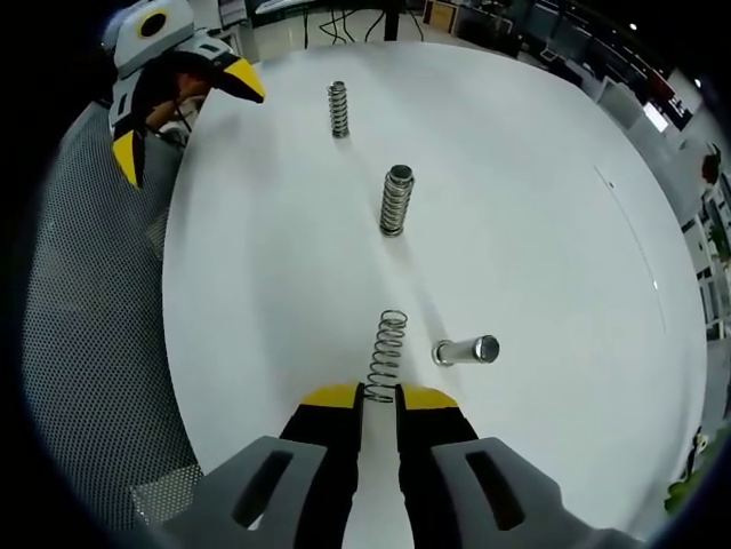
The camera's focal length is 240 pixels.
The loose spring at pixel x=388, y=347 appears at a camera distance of 143 millimetres.
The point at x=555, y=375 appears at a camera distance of 137 millimetres.
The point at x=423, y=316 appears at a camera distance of 151 millimetres.
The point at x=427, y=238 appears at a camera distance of 169 millimetres.
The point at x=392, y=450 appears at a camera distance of 122 millimetres.
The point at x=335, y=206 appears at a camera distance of 175 millimetres.
